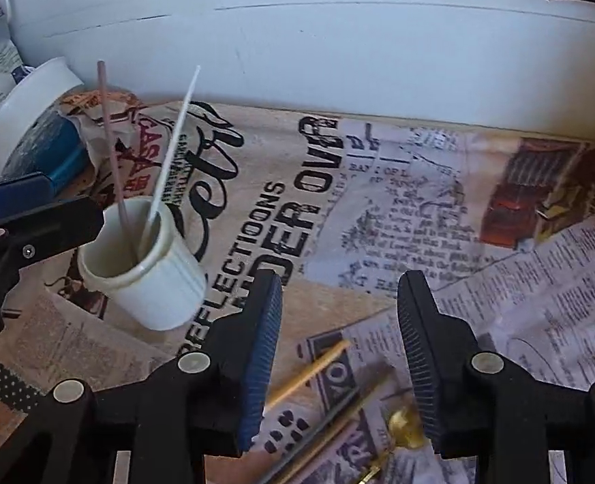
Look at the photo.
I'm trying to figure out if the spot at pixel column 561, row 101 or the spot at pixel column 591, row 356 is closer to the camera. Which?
the spot at pixel column 591, row 356
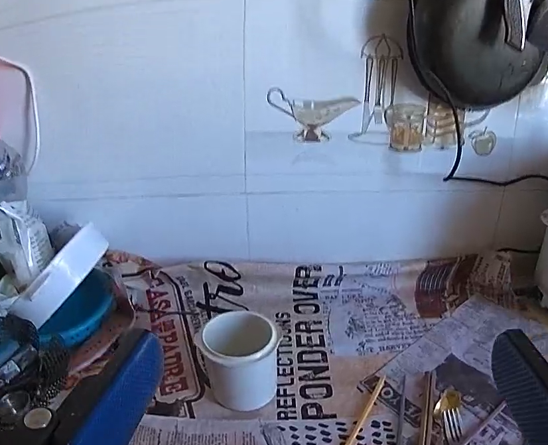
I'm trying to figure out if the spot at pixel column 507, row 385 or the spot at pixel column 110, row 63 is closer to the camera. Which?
the spot at pixel column 507, row 385
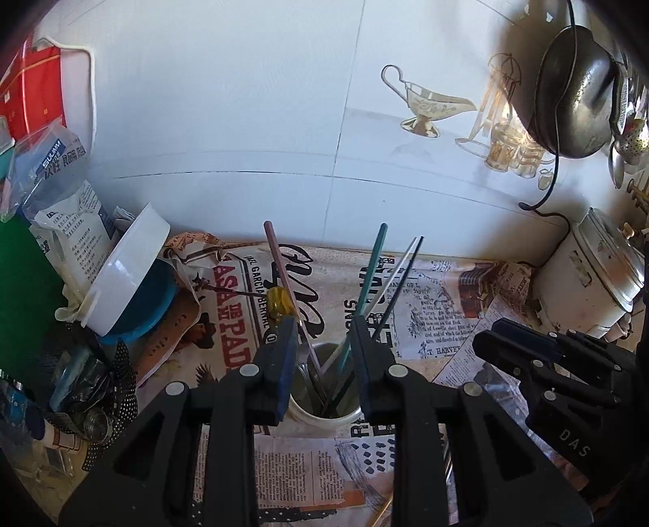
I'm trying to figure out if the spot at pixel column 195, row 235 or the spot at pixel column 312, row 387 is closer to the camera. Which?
the spot at pixel column 312, row 387
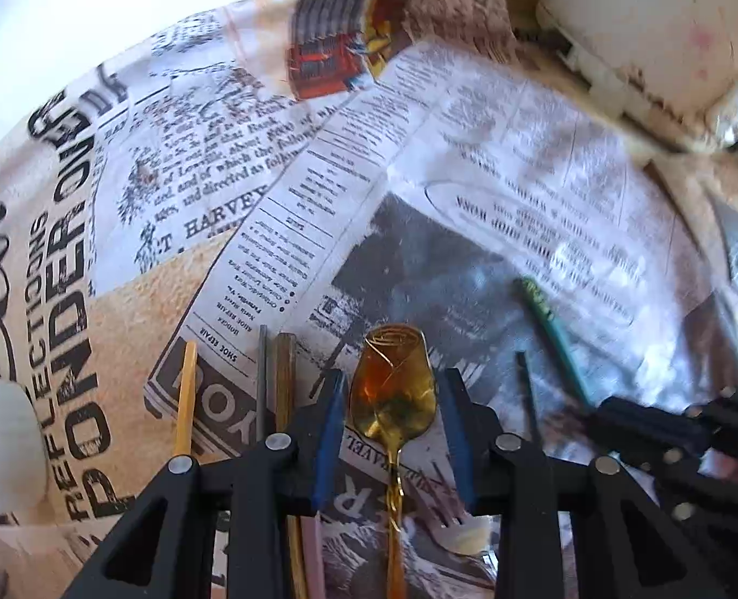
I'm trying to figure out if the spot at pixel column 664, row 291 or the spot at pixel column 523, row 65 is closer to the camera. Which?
the spot at pixel column 664, row 291
